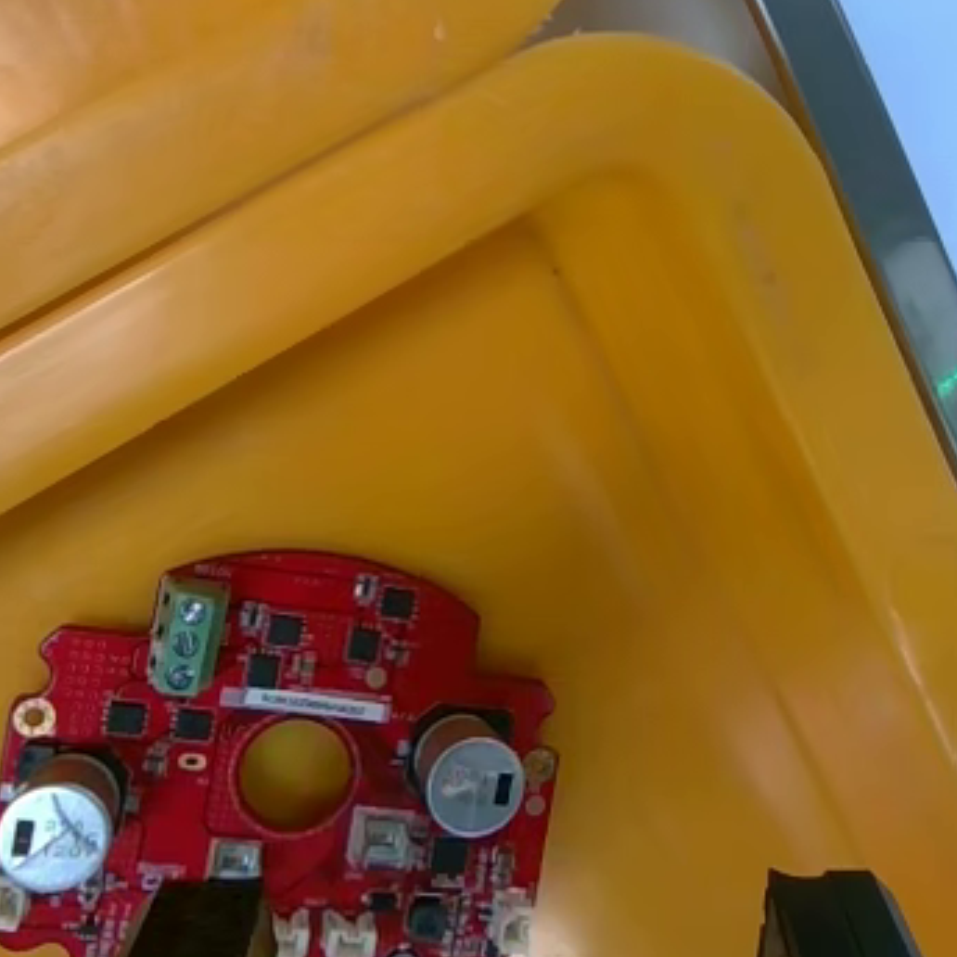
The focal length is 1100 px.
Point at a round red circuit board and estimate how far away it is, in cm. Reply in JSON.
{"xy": [276, 797], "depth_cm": 18.4}
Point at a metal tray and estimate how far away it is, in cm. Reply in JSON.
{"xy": [847, 115], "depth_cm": 16.3}
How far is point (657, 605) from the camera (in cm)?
20.0
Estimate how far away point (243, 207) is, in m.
0.110
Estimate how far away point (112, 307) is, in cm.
10.9
